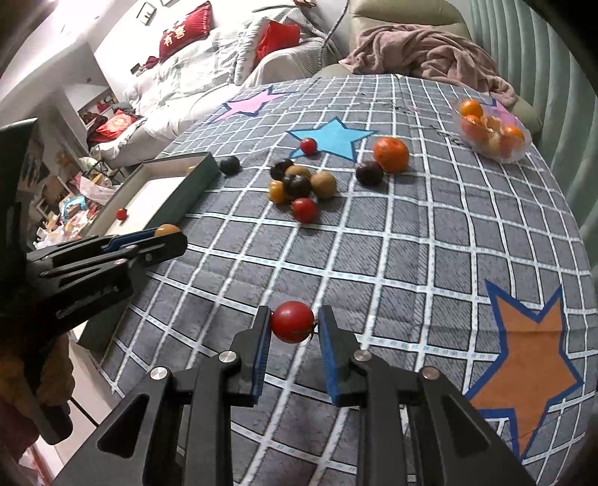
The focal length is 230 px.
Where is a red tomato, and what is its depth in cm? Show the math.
Location: (292, 322)
Edge pixels: (292, 300), (292, 344)
Span in pixels = 344 - 300 = 44 px
Real span: about 2.3 cm
Depth = focal length * real span / span in pixels = 230 * 2.3 / 44 = 12.0 cm
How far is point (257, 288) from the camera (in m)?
0.177
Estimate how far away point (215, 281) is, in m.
0.191
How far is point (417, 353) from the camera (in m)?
0.120
